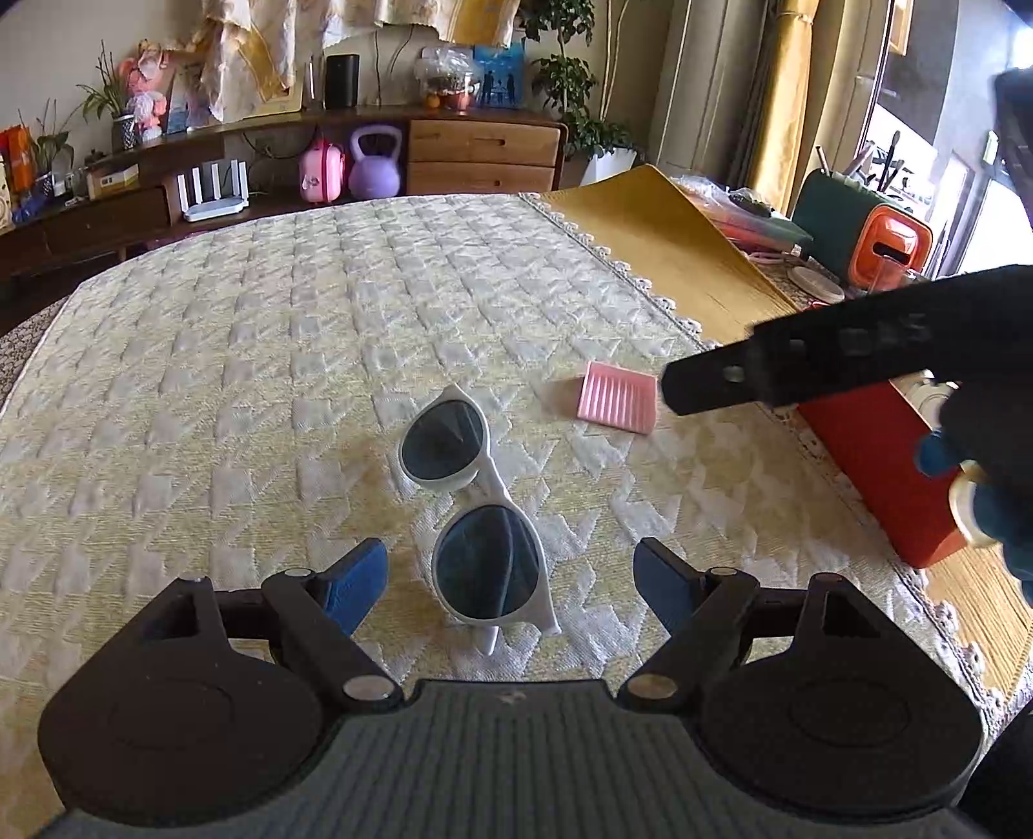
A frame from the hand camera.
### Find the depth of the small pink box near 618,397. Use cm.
26.6 cm

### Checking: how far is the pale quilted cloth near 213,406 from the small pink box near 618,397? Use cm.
22.6 cm

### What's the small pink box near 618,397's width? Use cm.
4.3 cm

